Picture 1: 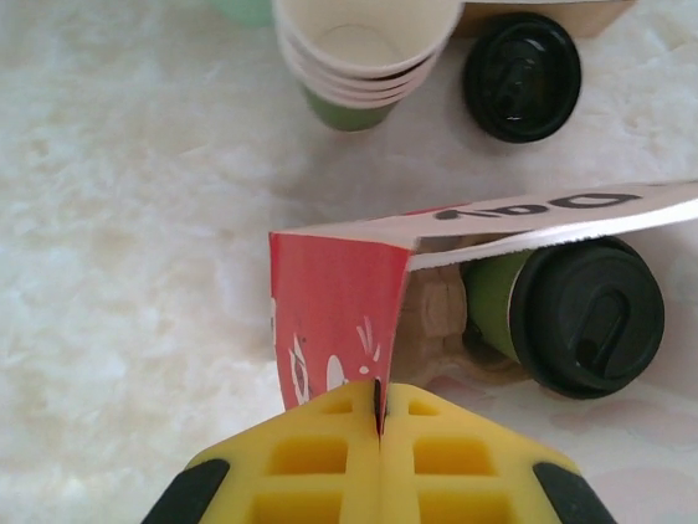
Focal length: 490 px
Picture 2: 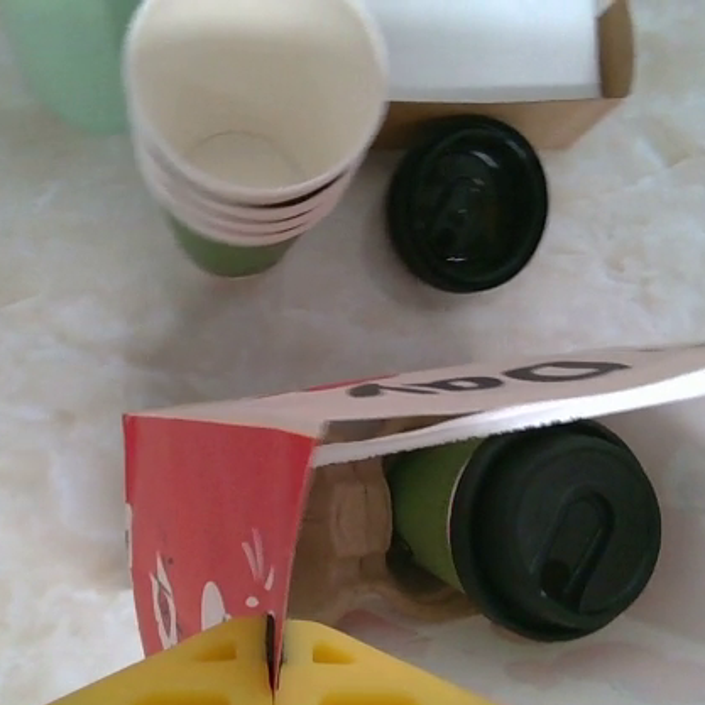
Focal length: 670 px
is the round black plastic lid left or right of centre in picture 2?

Right.

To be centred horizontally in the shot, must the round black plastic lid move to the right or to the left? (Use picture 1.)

Left.

